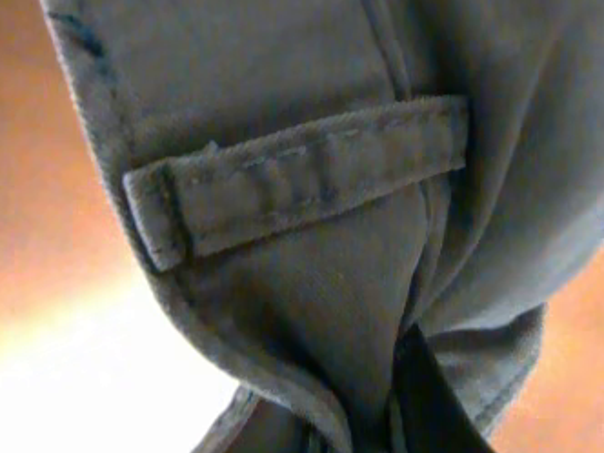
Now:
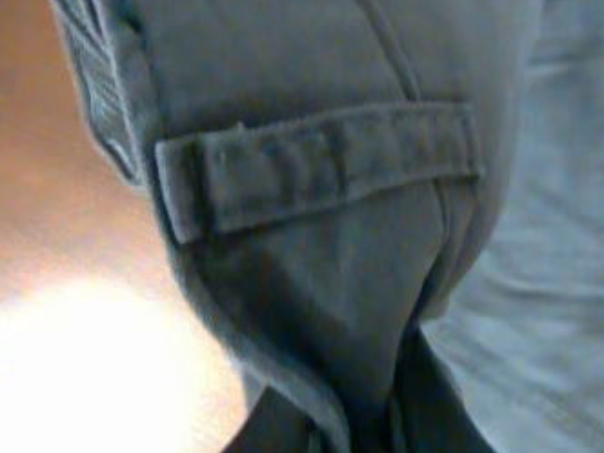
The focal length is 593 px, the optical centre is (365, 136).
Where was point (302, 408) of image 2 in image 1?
on the gripper
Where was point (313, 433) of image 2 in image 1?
on the gripper
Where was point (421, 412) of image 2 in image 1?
on the gripper
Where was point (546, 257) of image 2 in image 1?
out of view
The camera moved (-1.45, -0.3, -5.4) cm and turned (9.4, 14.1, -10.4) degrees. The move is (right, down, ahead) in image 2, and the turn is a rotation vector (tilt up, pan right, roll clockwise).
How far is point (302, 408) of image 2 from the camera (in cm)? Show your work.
In image 1: it moves with the camera, so can't triangulate
Depth ≈ 6.4 cm
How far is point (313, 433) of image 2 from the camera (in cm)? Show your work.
In image 1: it moves with the camera, so can't triangulate
Depth ≈ 6.2 cm
